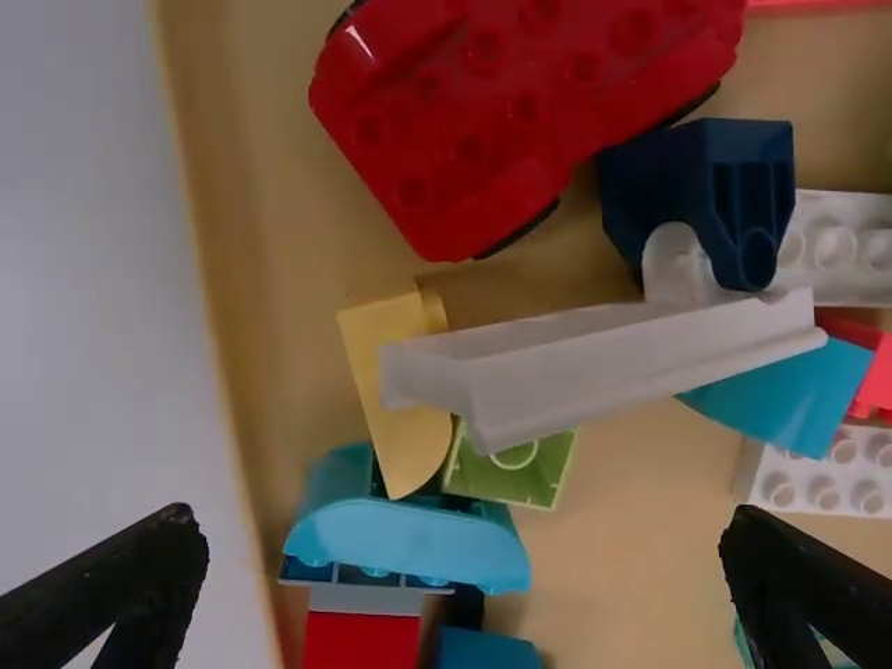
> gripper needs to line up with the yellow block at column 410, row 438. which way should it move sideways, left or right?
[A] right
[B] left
[B] left
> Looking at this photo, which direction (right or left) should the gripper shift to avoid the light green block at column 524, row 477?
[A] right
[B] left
[B] left
